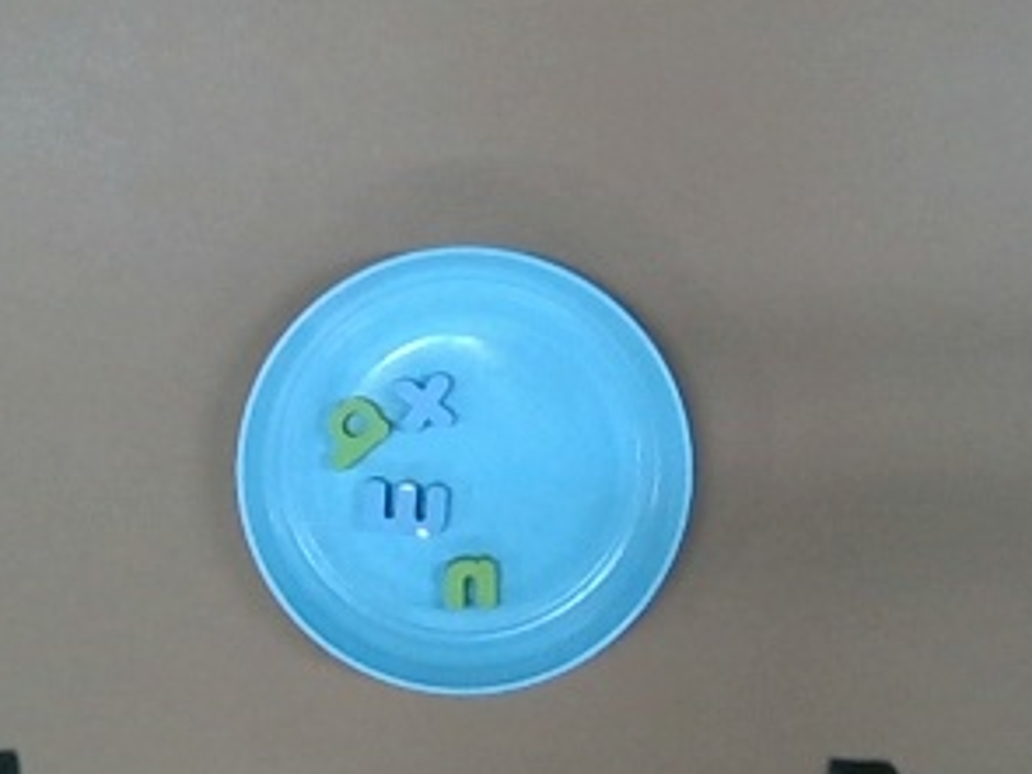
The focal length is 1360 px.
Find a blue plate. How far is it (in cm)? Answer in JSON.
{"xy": [463, 432], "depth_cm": 61.3}
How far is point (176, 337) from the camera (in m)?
0.609
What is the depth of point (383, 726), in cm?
63.0
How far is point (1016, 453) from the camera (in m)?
0.628
